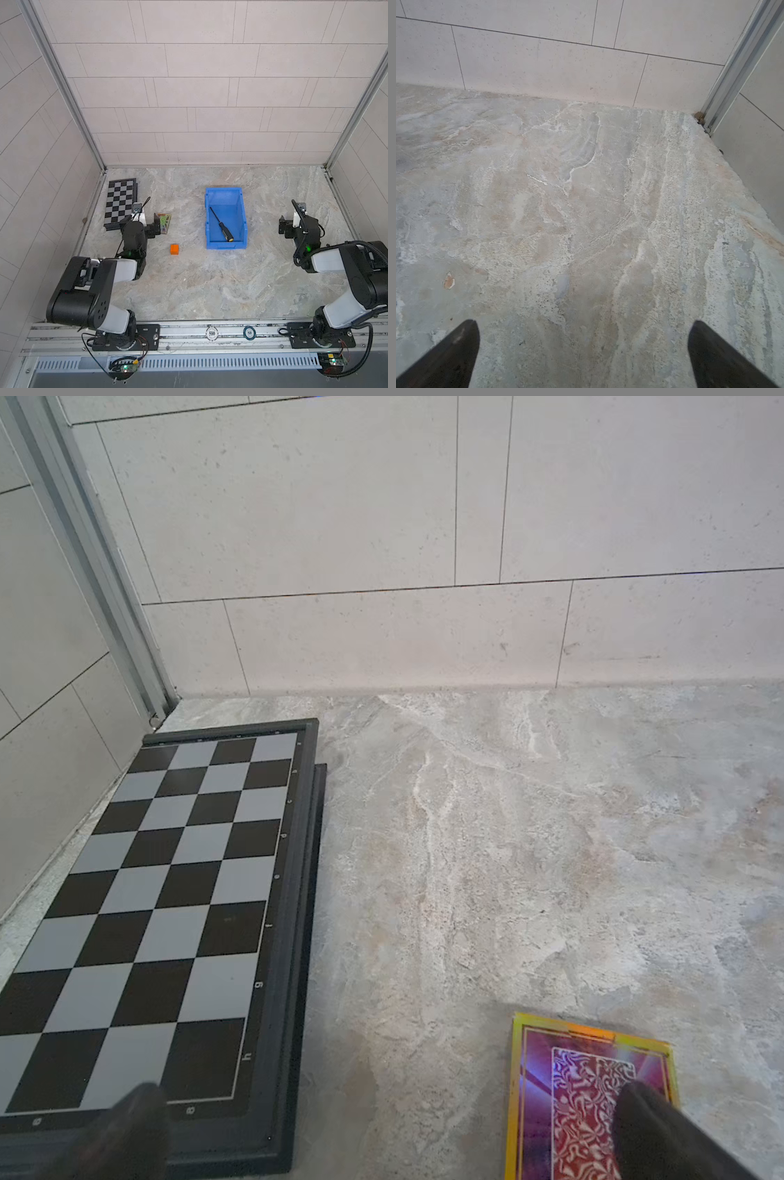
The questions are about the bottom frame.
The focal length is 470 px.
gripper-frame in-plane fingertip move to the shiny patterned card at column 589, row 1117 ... right 7 centimeters; down 7 centimeters
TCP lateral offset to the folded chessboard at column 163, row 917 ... left 11 centimeters
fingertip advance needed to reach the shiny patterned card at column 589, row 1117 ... 4 centimeters
